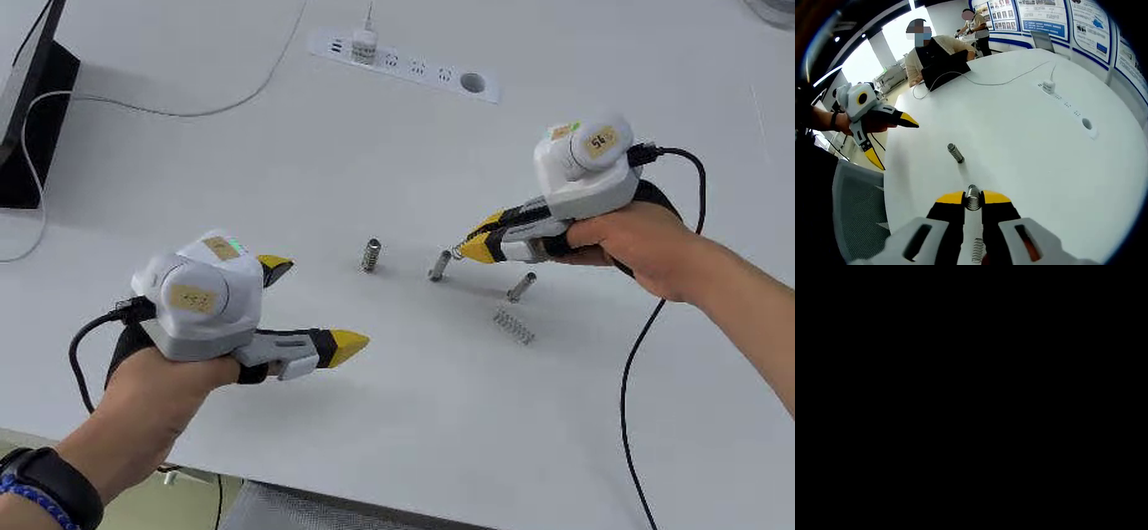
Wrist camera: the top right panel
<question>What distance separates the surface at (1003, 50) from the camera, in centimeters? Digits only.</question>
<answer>249.2</answer>
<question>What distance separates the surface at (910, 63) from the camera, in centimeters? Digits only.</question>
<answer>65.7</answer>
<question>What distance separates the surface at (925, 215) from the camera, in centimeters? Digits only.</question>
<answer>17.8</answer>
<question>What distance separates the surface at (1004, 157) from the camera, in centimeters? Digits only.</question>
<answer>22.0</answer>
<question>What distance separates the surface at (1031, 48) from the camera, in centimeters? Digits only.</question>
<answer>167.3</answer>
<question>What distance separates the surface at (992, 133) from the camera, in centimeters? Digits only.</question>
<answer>26.1</answer>
